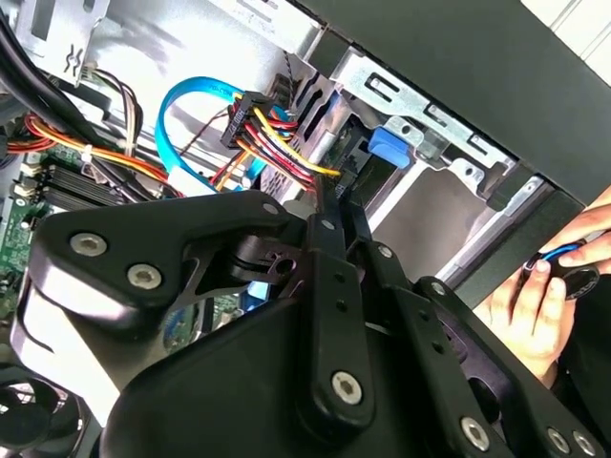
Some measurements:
Input: What's the depth of point (37, 218) in this frame, in mm?
Output: 305
Input: Depth check: which is nearer the camera, point (24, 251) or point (557, 222)?
Output: point (557, 222)
Input: Tell me how far into the scene point (354, 215) sits, measured from the camera. [mm]
Output: 146
Input: Which object has the greater depth, point (204, 88) or point (294, 57)?
Output: point (294, 57)
Input: the depth at point (265, 128), in mm?
Output: 148
Input: Determine the distance from point (24, 251) to point (37, 218). [mm]
Output: 47
Input: Work out how far point (294, 57) is from point (265, 128). [mm]
Output: 151
